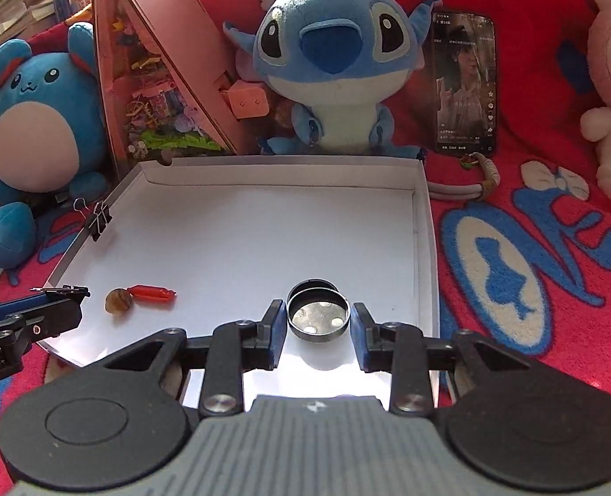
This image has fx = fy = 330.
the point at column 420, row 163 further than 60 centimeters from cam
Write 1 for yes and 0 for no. 0
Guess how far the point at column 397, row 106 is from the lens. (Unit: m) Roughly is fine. 0.32 meters
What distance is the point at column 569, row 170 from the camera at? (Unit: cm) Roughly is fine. 27 centimeters
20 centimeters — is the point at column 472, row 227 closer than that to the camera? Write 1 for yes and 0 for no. 0
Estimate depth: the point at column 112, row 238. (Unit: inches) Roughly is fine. 12 inches
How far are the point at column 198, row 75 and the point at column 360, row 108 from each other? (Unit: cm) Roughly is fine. 16 centimeters
